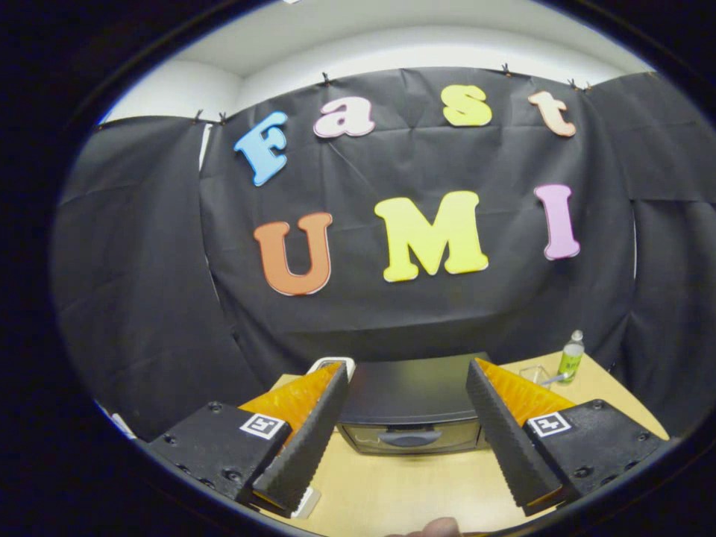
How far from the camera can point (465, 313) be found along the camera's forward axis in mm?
721

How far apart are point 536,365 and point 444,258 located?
0.522 meters

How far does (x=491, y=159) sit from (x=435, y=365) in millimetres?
774

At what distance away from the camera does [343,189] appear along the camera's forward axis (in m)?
0.786

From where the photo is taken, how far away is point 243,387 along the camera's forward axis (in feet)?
2.671

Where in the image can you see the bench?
(402, 485)

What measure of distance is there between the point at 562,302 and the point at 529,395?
883 mm

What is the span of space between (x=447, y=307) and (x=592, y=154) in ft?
3.259

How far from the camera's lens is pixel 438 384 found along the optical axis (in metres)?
0.396

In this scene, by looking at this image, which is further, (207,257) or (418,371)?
(207,257)

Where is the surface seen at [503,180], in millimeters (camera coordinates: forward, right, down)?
(661, 478, -355)

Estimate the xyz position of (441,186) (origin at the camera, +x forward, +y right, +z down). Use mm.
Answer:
(717, 265, -317)

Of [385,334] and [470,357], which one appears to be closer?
[470,357]

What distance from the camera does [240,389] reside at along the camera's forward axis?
79.8 cm

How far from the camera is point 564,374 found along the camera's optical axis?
354 millimetres

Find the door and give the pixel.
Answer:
[410, 440]

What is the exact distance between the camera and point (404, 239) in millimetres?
760

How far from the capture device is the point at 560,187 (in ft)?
1.947
